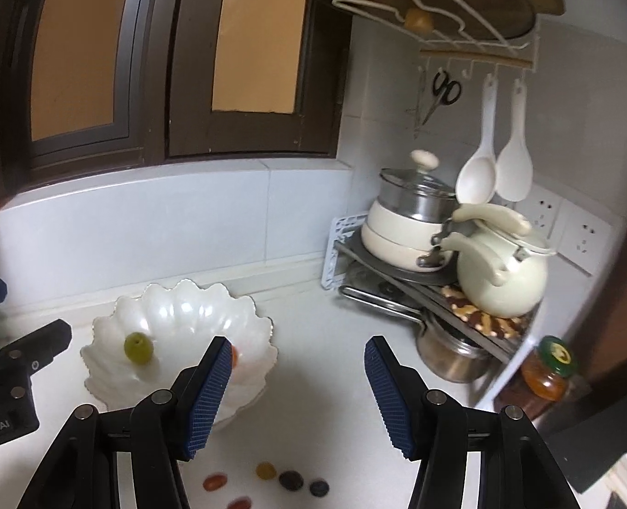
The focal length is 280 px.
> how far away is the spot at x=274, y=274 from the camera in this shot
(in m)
That's 0.576 m.
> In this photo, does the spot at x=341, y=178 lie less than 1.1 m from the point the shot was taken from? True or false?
true
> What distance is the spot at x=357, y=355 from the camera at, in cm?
Approximately 45.4 cm.
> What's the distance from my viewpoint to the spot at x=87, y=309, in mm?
About 387 mm.
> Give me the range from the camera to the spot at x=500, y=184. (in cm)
Approximately 36.1 cm.
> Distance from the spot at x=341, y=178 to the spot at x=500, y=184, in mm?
roughly 312 mm
